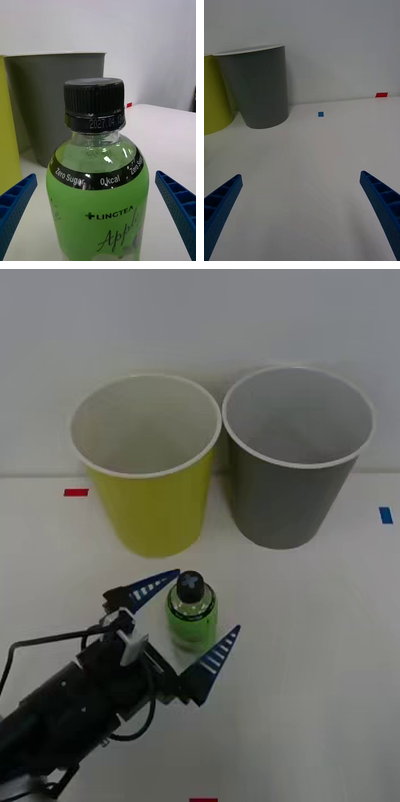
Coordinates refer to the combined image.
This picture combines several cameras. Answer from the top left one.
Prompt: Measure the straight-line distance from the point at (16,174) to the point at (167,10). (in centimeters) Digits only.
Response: 96.7

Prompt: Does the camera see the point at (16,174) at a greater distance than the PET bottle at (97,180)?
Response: yep

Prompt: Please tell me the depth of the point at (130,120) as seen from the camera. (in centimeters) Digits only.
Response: 61.0

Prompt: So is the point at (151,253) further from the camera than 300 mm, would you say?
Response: nope

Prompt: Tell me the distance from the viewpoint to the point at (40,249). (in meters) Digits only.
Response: 0.201

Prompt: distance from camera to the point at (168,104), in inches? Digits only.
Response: 42.9

